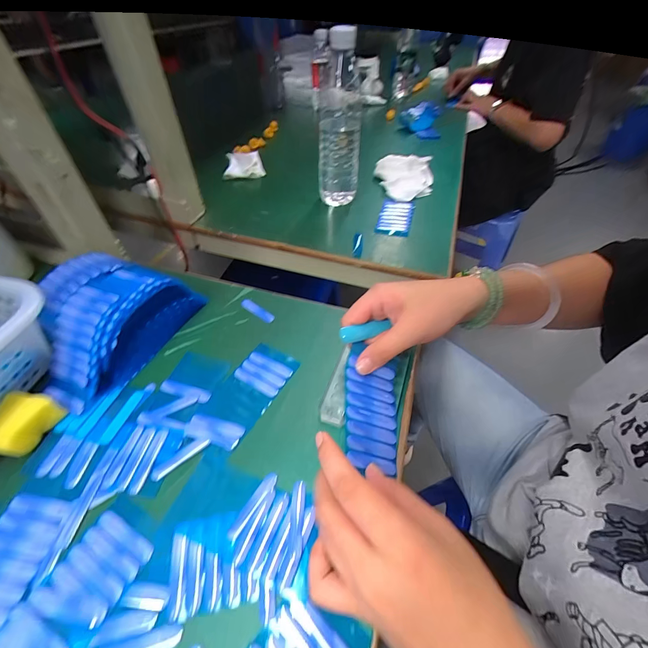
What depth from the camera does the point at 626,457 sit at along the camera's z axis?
0.238 m

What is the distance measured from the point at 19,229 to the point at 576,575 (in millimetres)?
746

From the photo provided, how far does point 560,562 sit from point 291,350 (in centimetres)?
28.4

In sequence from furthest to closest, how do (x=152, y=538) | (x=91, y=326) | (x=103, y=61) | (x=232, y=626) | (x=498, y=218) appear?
(x=498, y=218)
(x=103, y=61)
(x=91, y=326)
(x=152, y=538)
(x=232, y=626)

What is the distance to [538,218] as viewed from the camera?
1188 mm

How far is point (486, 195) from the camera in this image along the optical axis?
1098 mm

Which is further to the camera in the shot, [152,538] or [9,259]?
[9,259]

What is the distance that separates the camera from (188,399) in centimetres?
29.8

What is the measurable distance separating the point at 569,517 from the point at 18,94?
0.616 meters

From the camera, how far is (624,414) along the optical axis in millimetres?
254

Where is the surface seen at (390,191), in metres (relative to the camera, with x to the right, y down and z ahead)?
(0.126, -0.249, 0.584)

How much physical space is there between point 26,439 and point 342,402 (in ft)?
0.874

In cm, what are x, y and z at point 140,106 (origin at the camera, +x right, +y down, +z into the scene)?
(-23.2, -27.4, 39.2)

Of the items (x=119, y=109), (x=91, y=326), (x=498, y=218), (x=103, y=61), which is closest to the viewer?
(x=91, y=326)

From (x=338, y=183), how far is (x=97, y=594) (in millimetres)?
558

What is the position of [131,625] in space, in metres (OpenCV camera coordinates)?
(-0.122, 0.191, 0.196)

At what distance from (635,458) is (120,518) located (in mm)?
384

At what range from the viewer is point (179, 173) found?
46.0cm

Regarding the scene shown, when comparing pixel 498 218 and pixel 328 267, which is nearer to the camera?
pixel 328 267

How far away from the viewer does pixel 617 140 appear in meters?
0.991

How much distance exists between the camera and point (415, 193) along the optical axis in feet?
1.884

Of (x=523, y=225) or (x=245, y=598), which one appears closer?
(x=245, y=598)

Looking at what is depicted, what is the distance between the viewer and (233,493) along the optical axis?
244 mm
